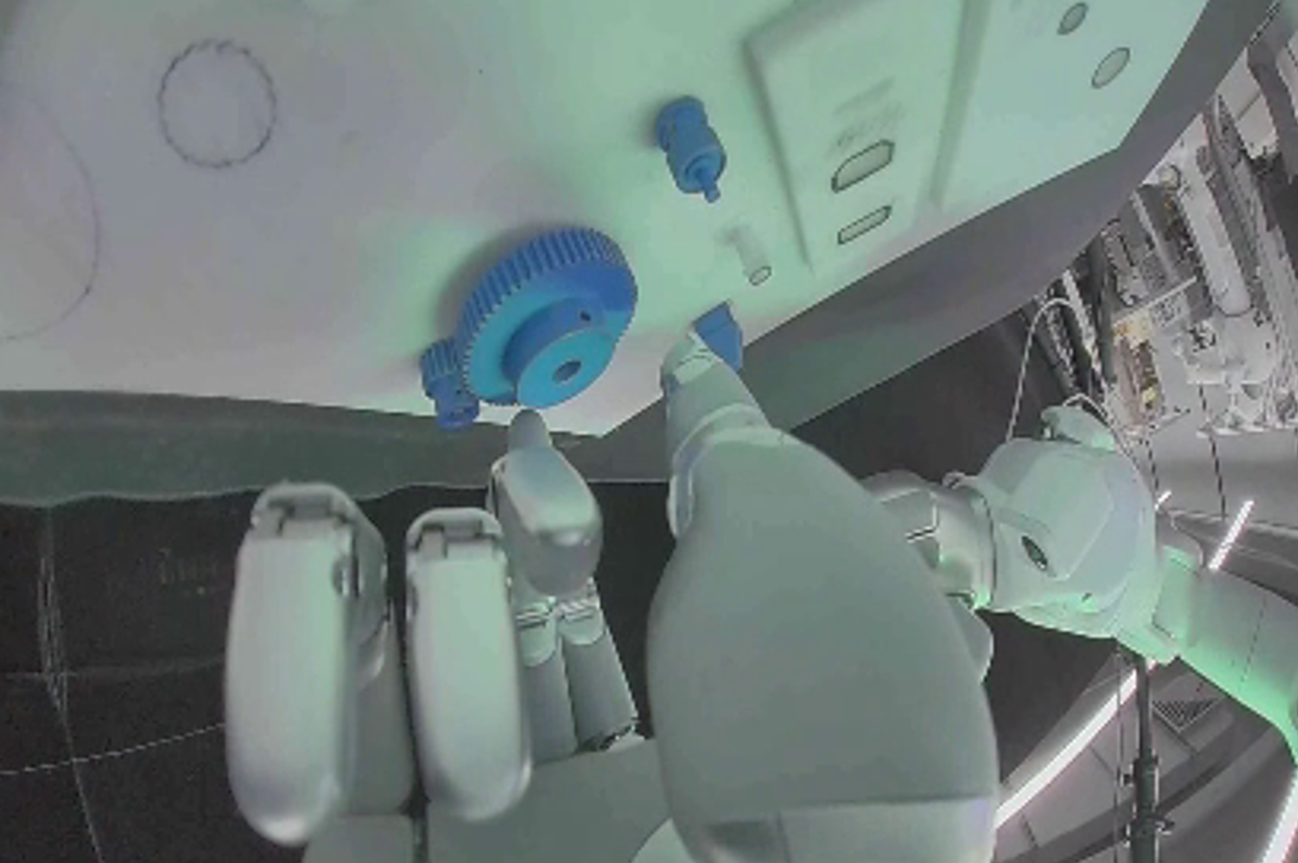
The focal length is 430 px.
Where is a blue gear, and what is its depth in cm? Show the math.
Pixel: (553, 325)
Endpoints: (498, 404), (591, 230)
Size in the image = √((591 - 498)² + (404 - 230)²) = 197 px
Physical size ≈ 5.7 cm
Depth = focal length · physical size / size in the image = 430 · 5.7 / 197 = 12.4 cm
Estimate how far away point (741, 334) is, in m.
0.202
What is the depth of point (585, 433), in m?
0.296
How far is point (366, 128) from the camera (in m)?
0.065
